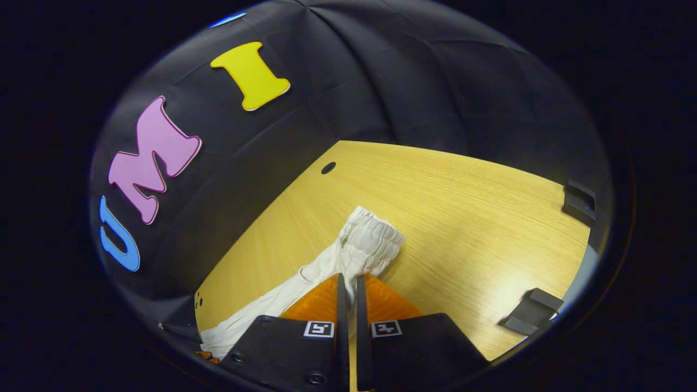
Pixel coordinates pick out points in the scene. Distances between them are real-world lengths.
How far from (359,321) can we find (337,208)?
302 mm

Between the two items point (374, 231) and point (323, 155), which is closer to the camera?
point (374, 231)

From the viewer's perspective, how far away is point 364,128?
630 mm

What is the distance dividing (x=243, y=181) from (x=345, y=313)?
562mm

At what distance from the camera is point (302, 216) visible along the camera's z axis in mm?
418

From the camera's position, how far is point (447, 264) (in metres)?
0.172

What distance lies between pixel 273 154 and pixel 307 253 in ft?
1.326

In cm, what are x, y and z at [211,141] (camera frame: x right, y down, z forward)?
(-40.8, -19.8, 36.7)

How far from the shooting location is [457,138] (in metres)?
0.508

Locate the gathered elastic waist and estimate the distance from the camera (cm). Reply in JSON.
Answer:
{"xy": [370, 239], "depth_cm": 15.2}

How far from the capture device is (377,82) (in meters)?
0.467

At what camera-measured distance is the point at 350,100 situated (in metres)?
0.560

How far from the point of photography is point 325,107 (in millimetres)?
574

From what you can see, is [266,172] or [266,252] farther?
[266,172]

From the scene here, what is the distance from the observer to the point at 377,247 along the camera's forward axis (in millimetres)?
152

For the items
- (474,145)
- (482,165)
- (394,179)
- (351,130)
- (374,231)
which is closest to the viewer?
(374,231)

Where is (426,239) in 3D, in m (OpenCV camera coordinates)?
(0.103, 0.060, 0.212)

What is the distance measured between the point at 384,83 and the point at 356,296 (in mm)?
644
